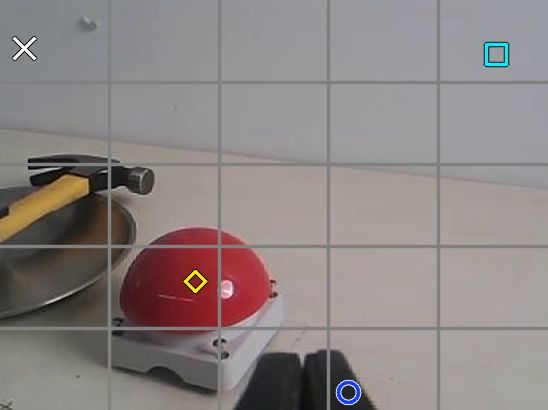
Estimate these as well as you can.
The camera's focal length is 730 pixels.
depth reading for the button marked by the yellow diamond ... 16.6 in.
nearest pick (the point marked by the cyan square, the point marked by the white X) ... The point marked by the cyan square.
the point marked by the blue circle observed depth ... 4.0 in.
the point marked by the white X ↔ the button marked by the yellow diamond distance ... 19.8 in.
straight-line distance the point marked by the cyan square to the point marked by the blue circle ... 23.4 in.
